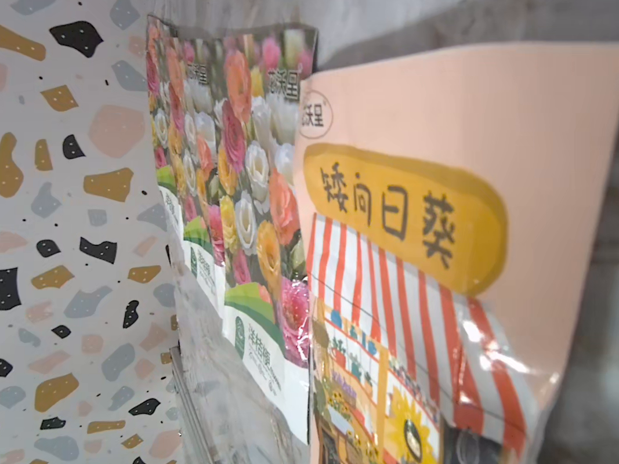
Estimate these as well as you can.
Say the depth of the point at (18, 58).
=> Looks like 47.6 cm.
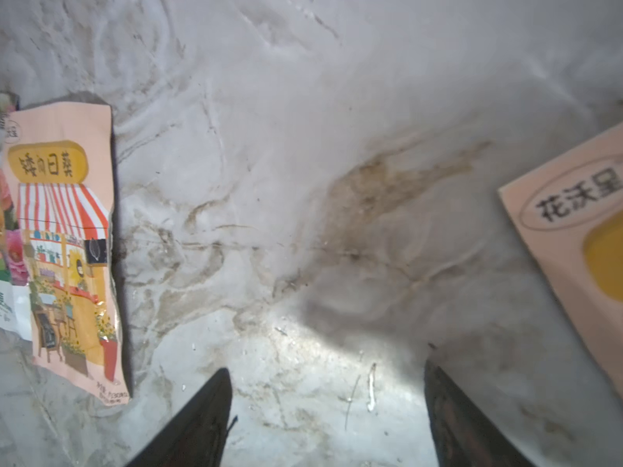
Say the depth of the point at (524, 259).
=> Looks like 7.7 cm.
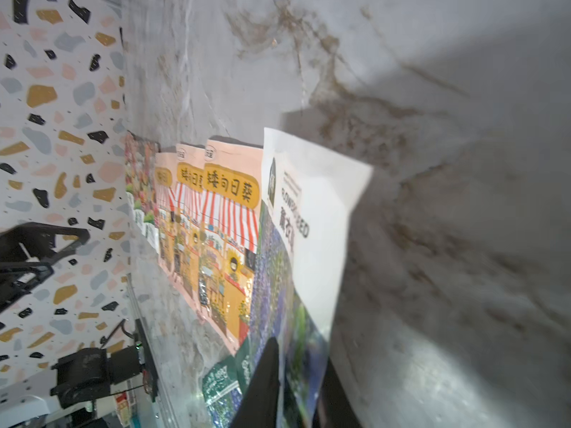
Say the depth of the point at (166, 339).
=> Looks like 42.2 cm.
